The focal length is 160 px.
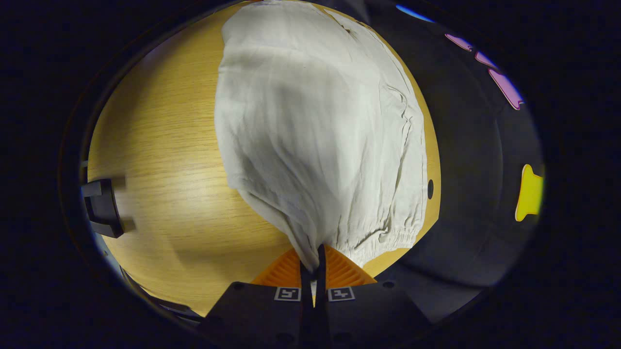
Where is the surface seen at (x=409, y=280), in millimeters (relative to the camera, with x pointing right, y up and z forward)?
(336, -398, 334)

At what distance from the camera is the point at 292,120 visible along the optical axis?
12.4 centimetres

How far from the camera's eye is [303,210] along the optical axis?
4.98 inches

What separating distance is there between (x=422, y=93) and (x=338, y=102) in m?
0.48

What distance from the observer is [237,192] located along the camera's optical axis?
11.1 centimetres

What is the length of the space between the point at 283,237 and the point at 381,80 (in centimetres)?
30.4

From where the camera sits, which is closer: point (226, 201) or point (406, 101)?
point (226, 201)

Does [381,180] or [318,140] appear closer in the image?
[318,140]

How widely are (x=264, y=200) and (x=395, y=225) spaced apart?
191 millimetres

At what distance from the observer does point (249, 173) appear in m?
0.11

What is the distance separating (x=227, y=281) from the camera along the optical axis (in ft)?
0.33

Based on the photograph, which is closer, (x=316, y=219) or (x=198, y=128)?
(x=198, y=128)

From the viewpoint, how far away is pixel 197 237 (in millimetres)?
91

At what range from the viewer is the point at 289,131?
123 millimetres

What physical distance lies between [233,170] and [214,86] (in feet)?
0.30

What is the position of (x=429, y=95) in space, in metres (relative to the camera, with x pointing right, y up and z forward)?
(0.399, 0.321, 0.336)

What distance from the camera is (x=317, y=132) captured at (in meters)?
0.14

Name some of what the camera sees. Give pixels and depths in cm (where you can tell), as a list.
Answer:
- table (160, 160)
- trousers (315, 131): 13.6 cm
- elasticated waistband (388, 237): 18.2 cm
